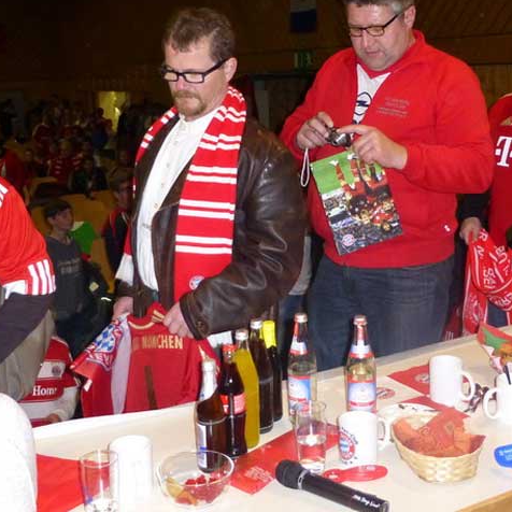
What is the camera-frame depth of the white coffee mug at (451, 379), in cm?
181.3
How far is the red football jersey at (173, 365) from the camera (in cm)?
220.9
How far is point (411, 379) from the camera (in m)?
1.975
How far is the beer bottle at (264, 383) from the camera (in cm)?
172.2
